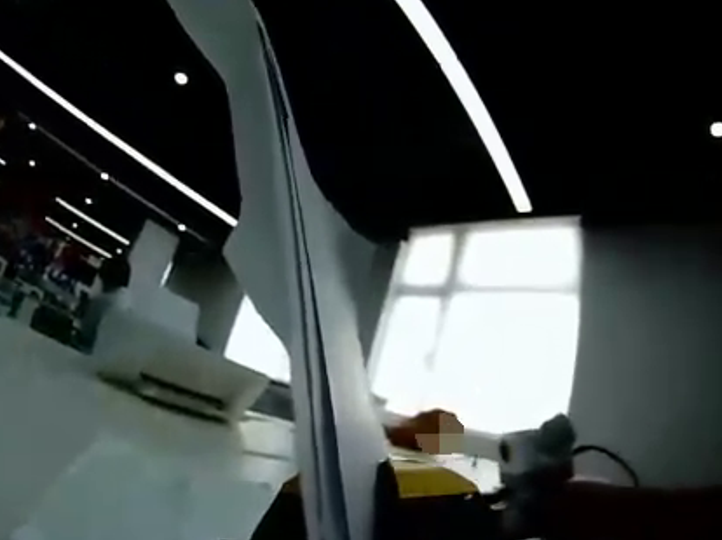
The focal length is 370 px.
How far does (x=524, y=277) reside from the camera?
8.812ft

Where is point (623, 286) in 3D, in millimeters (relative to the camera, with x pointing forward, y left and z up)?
(2164, -1889, -98)

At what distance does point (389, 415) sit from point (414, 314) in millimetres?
890

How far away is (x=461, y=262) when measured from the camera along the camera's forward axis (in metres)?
3.09

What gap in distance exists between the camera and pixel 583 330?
2.22m

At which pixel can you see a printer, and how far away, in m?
(171, 364), 0.716 m

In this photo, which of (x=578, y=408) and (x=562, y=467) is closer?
(x=562, y=467)

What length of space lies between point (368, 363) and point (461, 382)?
34.25 inches

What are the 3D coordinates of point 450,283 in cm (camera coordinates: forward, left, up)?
(305.1, -75.9, -10.7)

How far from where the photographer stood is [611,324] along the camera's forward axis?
210.7 cm

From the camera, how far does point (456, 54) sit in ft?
5.18

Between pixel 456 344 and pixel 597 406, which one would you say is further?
pixel 456 344

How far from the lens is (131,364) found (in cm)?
63.9

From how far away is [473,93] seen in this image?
175.6 centimetres

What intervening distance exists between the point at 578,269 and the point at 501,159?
1.06m

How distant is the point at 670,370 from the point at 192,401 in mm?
2627

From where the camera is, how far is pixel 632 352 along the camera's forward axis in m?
1.93
